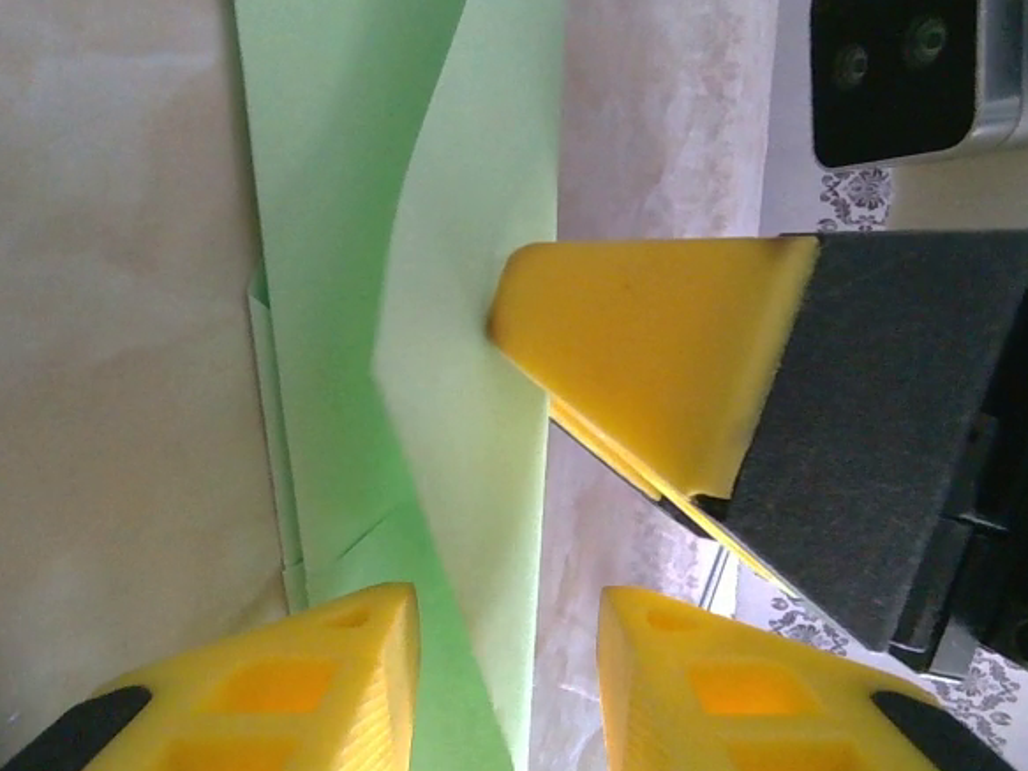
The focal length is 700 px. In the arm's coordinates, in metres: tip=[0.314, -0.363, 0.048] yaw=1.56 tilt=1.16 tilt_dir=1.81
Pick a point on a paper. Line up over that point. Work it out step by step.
Paper: at (348, 20)
Where the gripper would land: (332, 571)
Gap right in the image ≈ 0.008 m
Gap up in the image ≈ 0.079 m
Image right, in the arm's axes = (cos(yaw), sin(yaw)) = (cos(1.56), sin(1.56)) = (0.011, 1.000)
Image up, in the arm's axes = (-sin(yaw), cos(yaw)) = (-1.000, 0.011)
Move = gap right * image right + gap up * image up = 0.008 * (0.011, 1.000) + 0.079 * (-1.000, 0.011) = (-0.079, 0.009) m
New position = tip + move = (0.314, -0.363) + (-0.079, 0.009) = (0.235, -0.354) m
Distance to move = sqrt((-0.079)^2 + 0.009^2) = 0.080 m
Lined up before moving (within 0.02 m)? 0.080 >= 0.02, so no
